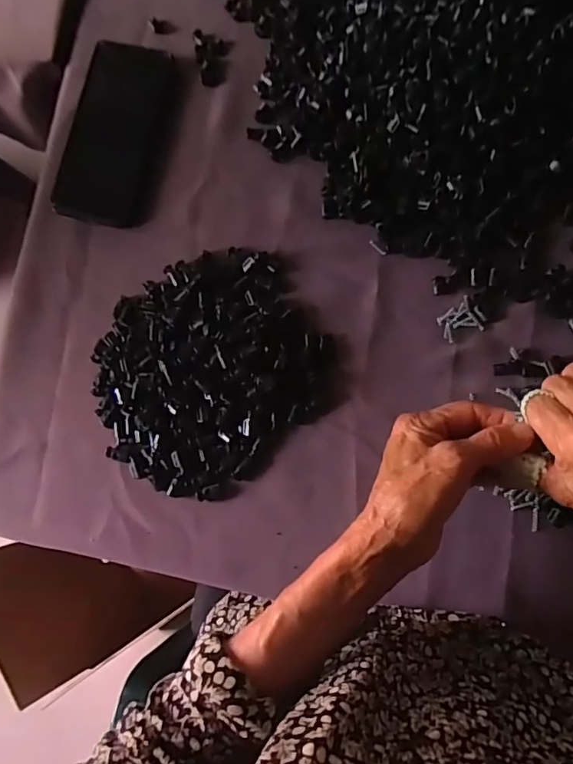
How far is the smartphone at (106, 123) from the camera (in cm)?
44.5
